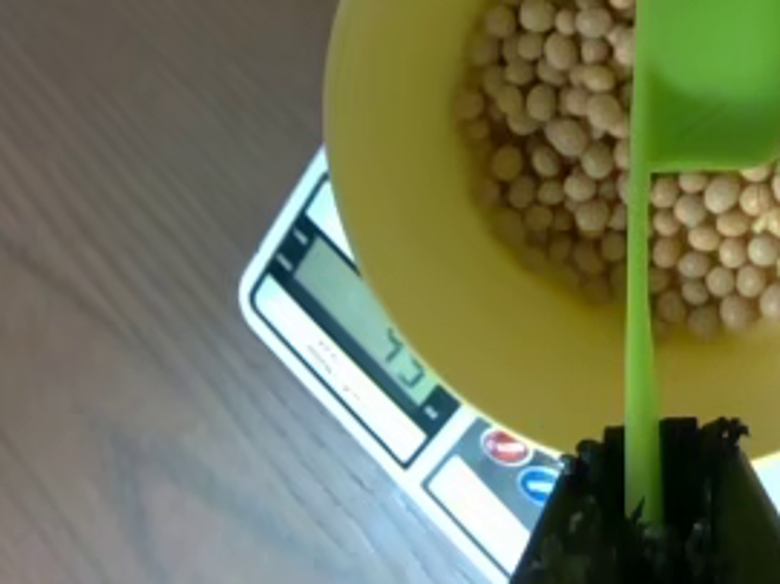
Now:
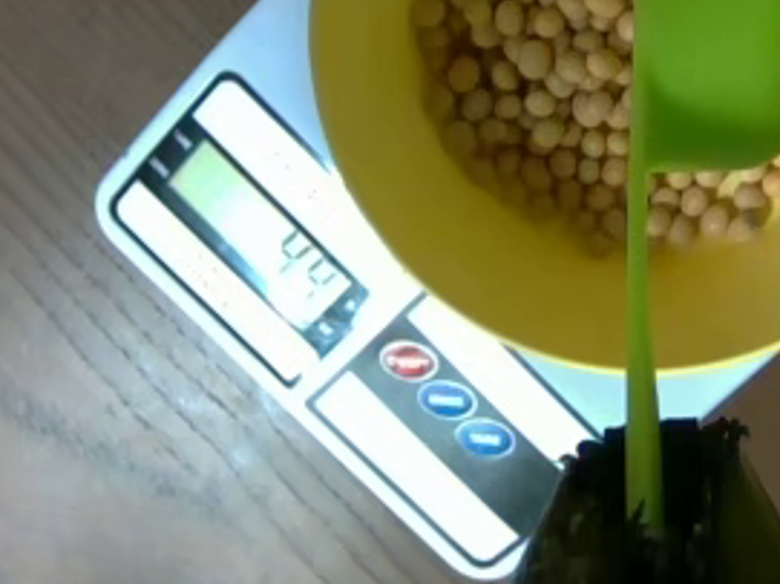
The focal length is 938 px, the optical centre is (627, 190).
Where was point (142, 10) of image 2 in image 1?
[276, 118]
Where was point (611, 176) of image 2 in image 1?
[661, 258]
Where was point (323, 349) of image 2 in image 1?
[431, 432]
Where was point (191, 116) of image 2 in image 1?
[305, 214]
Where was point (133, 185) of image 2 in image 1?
[266, 278]
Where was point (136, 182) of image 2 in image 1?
[268, 275]
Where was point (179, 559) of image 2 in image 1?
out of view
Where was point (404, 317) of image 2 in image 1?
hidden
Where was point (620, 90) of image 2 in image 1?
hidden
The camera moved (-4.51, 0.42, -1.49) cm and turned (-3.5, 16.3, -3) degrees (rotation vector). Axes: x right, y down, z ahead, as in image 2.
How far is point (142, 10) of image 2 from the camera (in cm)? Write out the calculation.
Match in image 1: (276, 118)
Lens distortion: small
Corrected for the turn = (276, 118) rotated by (3.5, -16.3, 3) degrees = (-73, 13)
Shift in x = -73 - 142 = -215 px
Pixels from centre = -73 - 627 = -700 px
Depth = (focal length * move right - pixels from centre * move ahead) / shift = (938 * (-4.51) - (-700) * (-1.49)) / (-215) = (-4230.38 - 1043) / (-215) = -5273.38 / (-215) = 24.5 cm
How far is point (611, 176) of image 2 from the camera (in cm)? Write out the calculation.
Match in image 1: (661, 258)
Lens distortion: small
Corrected for the turn = (661, 258) rotated by (3.5, -16.3, 3) degrees = (387, 196)
Shift in x = 387 - 611 = -224 px
Pixels from centre = 387 - 627 = -240 px
Depth = (focal length * move right - pixels from centre * move ahead) / shift = (938 * (-4.51) - (-240) * (-1.49)) / (-224) = (-4230.38 - 357.6) / (-224) = -4587.98 / (-224) = 20.5 cm
